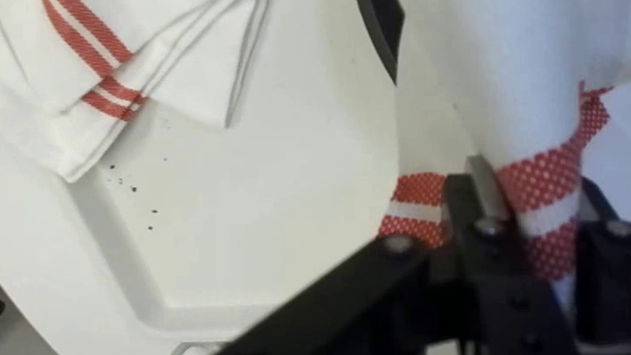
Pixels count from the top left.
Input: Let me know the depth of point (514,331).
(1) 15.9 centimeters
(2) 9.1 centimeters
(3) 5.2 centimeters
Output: 2
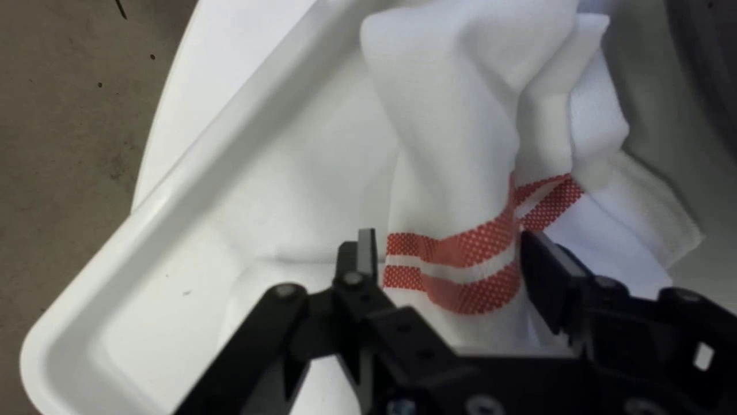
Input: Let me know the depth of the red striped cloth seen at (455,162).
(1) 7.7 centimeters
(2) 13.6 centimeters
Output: 2
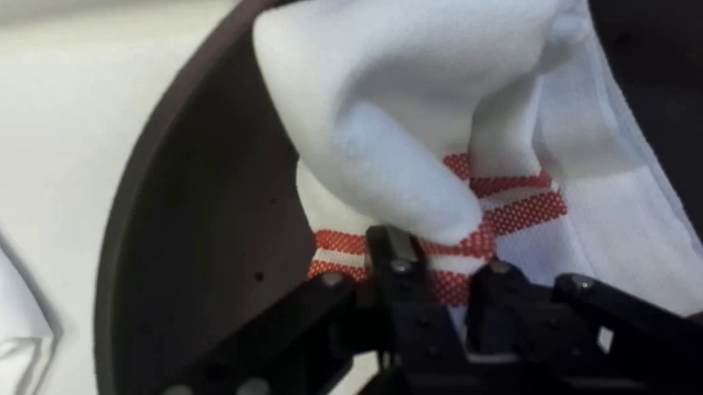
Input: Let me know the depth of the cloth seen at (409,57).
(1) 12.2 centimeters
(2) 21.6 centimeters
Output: 1
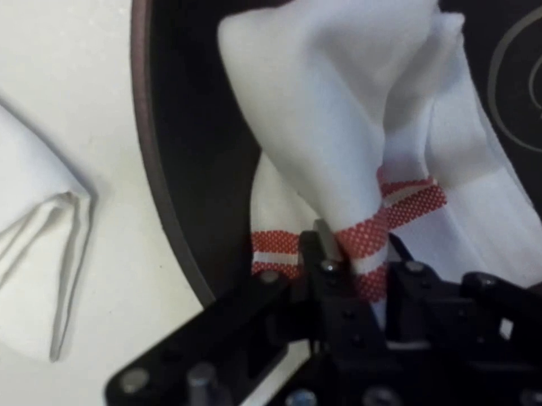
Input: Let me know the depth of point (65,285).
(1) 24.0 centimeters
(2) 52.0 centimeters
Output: 1
